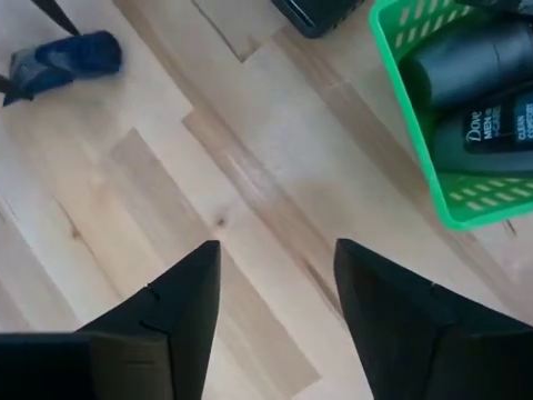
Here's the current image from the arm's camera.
> Give me the range from the camera to the green basket at pixel (478, 200). Give it in cm. No need to be exact. Answer in JSON.
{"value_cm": 18}
> Which side of the fingers is the green basket at pixel (478, 200) on, and how far over (cm)? No need to be exact. Answer in JSON. Count left as positive.
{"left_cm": -10}
